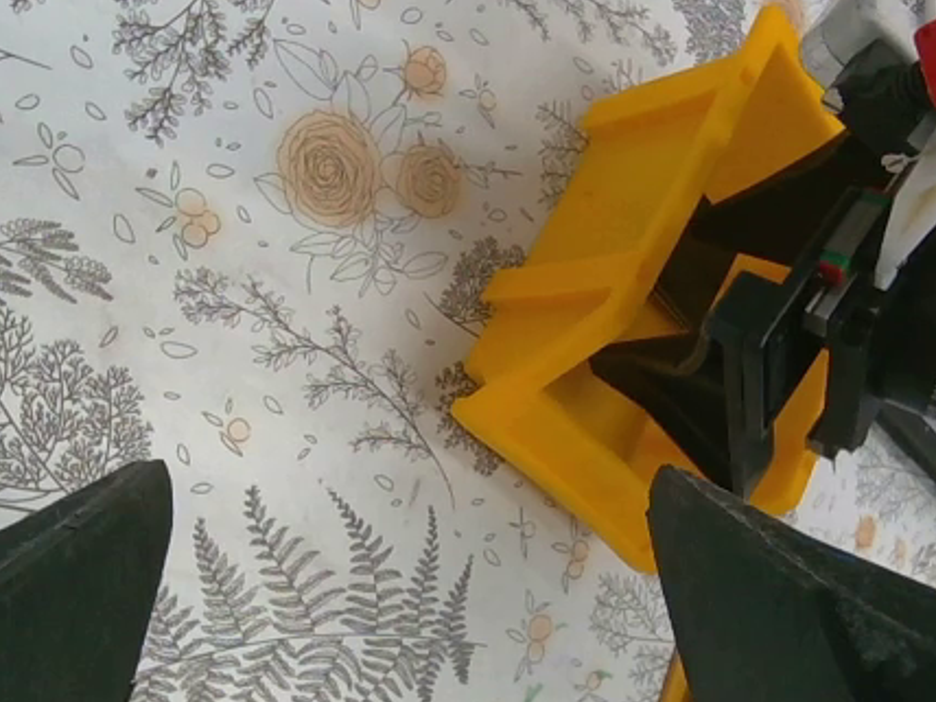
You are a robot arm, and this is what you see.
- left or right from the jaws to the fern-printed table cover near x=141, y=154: Left.
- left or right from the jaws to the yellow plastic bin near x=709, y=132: Right.
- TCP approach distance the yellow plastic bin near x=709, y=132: 16.4 cm.
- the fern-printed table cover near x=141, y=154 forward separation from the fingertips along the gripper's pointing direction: 13.2 cm.
